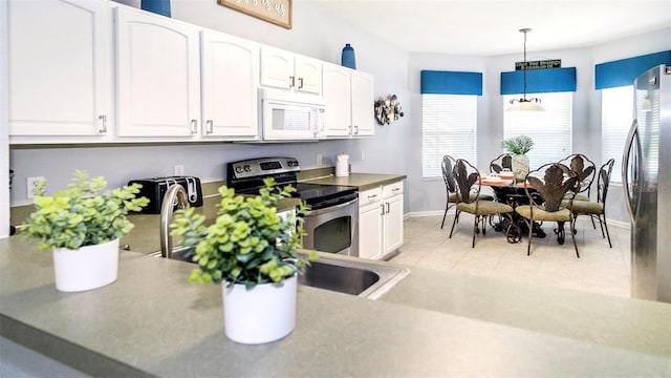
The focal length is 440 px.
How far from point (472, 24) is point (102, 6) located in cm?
420

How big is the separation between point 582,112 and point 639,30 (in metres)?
1.31

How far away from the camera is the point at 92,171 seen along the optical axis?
2367 millimetres

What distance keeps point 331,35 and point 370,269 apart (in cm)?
362

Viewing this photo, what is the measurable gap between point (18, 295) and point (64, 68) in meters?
1.18

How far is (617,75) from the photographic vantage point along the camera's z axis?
588 cm

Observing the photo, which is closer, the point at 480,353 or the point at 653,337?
the point at 480,353

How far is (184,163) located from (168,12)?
962 mm

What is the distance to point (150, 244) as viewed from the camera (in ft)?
6.21

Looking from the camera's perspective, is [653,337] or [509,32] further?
[509,32]

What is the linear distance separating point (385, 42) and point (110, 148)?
4240 mm

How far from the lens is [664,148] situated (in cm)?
225

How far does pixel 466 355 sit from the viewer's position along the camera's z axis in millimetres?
706

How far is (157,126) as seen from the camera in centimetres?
229

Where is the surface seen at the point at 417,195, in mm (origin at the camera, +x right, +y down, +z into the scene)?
(1277, 106, 6871)

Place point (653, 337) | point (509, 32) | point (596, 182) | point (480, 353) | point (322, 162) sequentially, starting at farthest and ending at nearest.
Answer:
point (596, 182), point (509, 32), point (322, 162), point (653, 337), point (480, 353)

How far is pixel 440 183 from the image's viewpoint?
7027 millimetres

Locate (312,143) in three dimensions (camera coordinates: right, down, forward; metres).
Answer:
(-0.22, -0.45, 4.34)

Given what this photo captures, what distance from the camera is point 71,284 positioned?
1034 mm

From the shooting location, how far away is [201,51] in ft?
8.34

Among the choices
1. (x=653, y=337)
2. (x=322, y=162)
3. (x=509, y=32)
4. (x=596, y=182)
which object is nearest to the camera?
(x=653, y=337)

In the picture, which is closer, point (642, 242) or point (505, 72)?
point (642, 242)

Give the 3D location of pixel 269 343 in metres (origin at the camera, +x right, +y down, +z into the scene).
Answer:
(-0.11, 0.26, 0.75)
